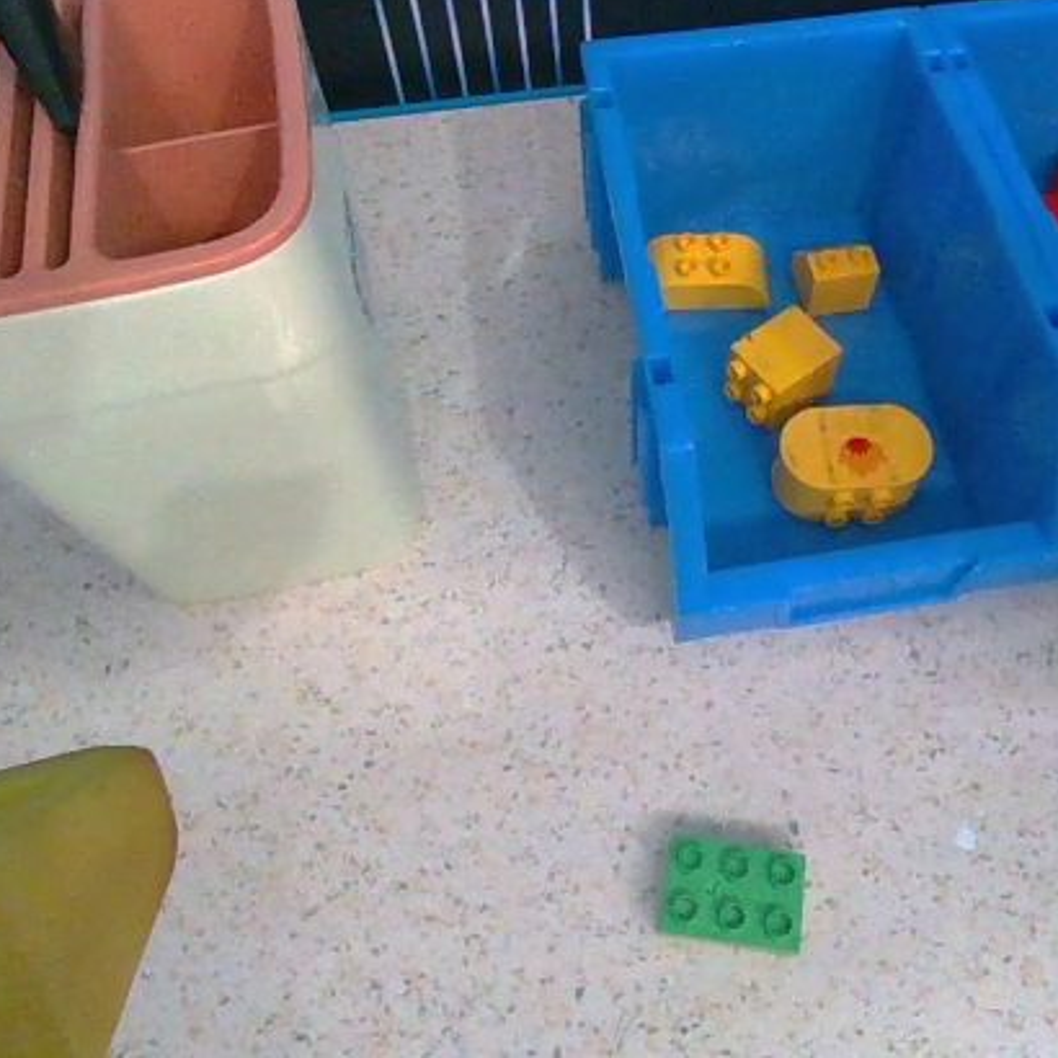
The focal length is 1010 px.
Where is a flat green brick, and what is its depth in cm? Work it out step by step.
Position in the image: (734, 888)
Opposite edges: (668, 883), (800, 903)
Size in the image = sqrt((800 - 668)**2 + (903 - 883)**2) = 134 px
True size ~ 4.6 cm
Depth = focal length * true size / size in the image = 1010 * 4.6 / 134 = 34.7 cm
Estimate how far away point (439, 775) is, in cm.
38.2
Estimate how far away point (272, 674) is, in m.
0.400
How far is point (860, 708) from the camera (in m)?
0.395
